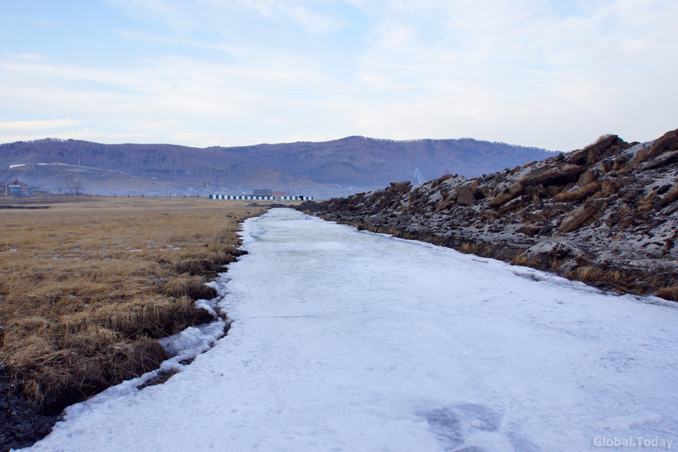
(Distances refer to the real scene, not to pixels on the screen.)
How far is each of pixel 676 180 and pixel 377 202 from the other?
2274 centimetres

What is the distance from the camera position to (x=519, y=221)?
12.7 m

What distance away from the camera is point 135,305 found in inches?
203

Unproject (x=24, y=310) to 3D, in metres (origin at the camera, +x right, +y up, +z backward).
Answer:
(-4.33, -1.16, -4.97)

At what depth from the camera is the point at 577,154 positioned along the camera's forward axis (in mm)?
14281

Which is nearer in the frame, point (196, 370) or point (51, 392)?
point (51, 392)

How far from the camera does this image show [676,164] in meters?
10.6

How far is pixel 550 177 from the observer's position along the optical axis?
13867 millimetres

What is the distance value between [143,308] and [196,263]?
3546 mm

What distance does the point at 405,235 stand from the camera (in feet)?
52.9

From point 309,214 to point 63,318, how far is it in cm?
3618

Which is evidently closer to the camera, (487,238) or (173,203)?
(487,238)

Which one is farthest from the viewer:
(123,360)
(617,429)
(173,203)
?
(173,203)

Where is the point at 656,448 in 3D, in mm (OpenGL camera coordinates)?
(2352, -1652, -2670)

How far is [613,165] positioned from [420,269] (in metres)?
8.52

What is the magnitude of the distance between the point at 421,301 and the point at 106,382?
4730mm

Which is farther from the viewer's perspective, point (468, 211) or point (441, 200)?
point (441, 200)

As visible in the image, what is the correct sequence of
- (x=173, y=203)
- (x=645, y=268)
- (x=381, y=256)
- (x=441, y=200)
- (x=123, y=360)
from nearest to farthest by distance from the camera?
(x=123, y=360) → (x=645, y=268) → (x=381, y=256) → (x=441, y=200) → (x=173, y=203)

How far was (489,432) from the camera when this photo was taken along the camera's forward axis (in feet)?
9.27

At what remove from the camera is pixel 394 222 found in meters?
21.0

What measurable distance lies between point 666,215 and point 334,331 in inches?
349

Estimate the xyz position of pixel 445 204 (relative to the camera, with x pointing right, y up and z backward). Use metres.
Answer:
(5.55, 1.13, -18.84)

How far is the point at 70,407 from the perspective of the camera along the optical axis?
308cm
